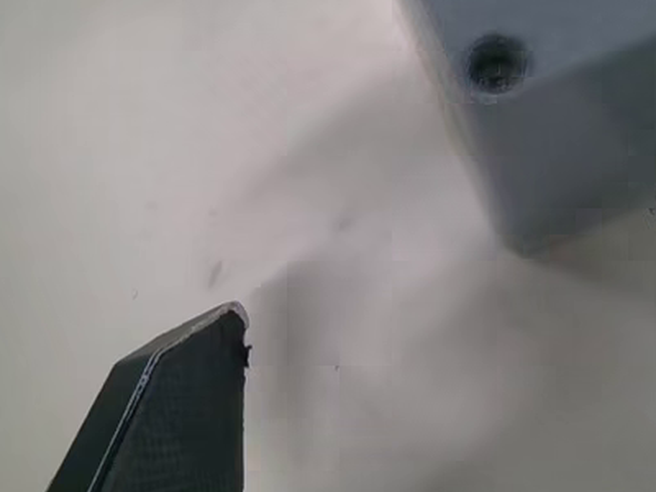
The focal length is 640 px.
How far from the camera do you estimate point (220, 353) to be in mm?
97

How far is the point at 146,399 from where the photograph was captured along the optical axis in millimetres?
77

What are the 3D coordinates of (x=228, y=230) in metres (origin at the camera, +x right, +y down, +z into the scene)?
(-0.019, -0.003, 0.129)

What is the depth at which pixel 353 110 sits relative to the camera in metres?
0.132

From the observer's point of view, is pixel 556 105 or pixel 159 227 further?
pixel 159 227

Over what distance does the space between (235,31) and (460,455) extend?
0.325 ft

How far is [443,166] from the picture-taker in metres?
0.125

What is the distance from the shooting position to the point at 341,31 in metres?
0.138

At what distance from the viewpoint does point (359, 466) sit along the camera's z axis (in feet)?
0.356

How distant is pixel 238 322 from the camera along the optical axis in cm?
10.7

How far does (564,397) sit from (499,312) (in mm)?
18

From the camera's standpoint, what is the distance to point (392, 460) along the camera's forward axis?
0.355 ft

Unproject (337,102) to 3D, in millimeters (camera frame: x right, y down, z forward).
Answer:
(2, -30, 134)

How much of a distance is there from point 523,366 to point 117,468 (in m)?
0.068

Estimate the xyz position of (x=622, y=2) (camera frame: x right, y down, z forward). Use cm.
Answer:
(3.0, -2.5, 6.2)

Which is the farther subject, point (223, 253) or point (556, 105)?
point (223, 253)

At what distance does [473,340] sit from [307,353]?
30 mm

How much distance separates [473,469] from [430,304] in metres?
0.029

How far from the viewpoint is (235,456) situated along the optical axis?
0.301 feet

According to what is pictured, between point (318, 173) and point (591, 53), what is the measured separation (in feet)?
0.241

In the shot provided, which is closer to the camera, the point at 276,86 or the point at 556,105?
the point at 556,105
